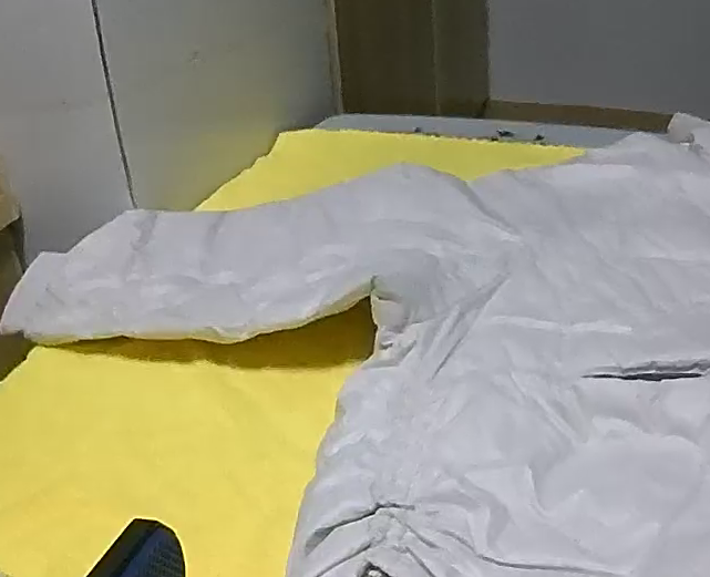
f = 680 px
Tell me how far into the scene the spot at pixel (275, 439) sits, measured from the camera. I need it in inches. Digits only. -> 17.1
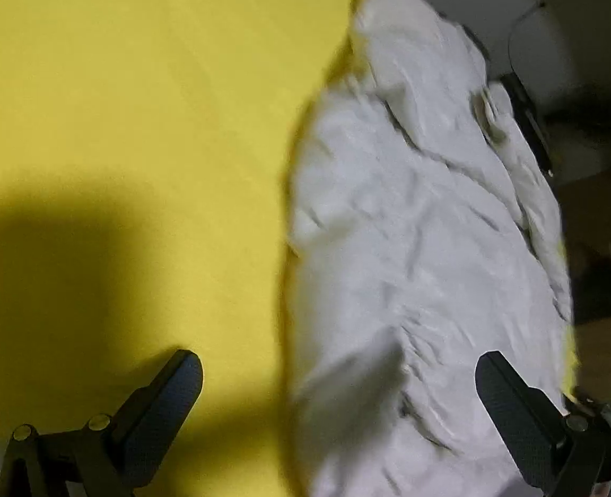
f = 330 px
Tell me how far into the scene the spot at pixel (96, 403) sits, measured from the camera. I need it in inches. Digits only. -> 3.5
